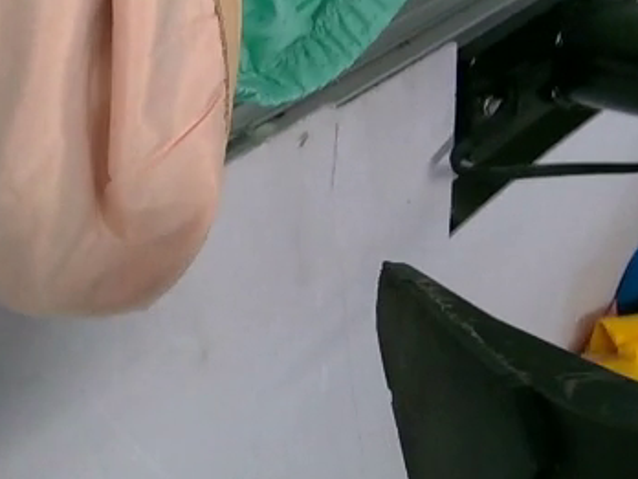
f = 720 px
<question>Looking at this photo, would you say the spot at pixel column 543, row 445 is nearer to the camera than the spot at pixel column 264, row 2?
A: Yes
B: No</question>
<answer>A</answer>
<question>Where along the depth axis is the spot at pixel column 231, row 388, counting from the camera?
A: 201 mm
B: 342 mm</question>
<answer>B</answer>
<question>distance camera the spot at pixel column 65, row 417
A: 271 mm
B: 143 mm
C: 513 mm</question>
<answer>A</answer>
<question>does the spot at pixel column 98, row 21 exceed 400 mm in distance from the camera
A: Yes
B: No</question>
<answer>B</answer>
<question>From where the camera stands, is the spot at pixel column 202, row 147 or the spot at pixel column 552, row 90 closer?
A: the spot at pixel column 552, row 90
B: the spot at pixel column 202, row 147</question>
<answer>B</answer>
